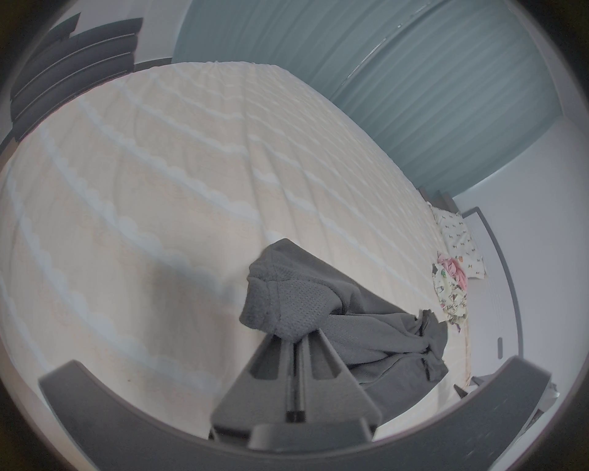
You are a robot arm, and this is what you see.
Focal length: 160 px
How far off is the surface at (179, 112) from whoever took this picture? about 171 millimetres
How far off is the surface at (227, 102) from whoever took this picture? about 235 millimetres
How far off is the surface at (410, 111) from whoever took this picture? about 909 millimetres
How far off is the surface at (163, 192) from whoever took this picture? about 126 millimetres
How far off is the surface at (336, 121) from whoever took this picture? about 583 millimetres
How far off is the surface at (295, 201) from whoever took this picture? about 217 millimetres
